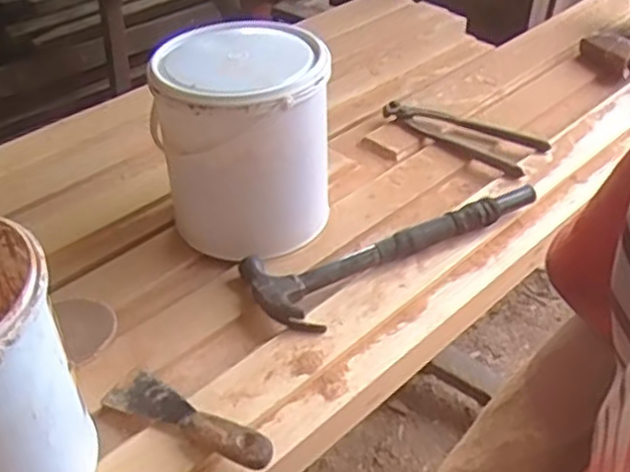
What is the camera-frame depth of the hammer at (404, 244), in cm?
76.2
